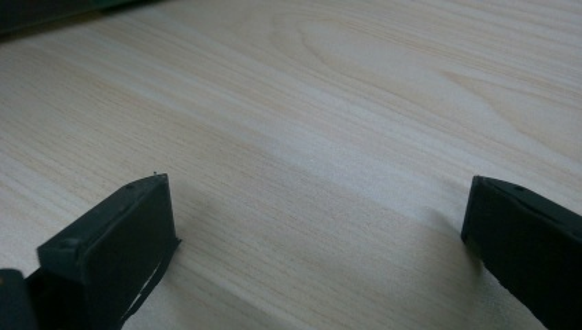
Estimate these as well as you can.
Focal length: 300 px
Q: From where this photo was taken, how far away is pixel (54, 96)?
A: 12.5 cm
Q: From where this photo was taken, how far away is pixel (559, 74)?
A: 12.8 cm
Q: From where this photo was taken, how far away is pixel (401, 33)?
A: 14.1 cm
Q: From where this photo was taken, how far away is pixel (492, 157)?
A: 11.0 cm
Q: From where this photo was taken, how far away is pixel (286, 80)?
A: 12.8 cm
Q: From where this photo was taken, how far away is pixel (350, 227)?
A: 9.8 cm
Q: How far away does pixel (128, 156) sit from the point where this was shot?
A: 11.1 cm
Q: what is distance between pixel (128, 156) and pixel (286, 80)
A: 6.9 cm
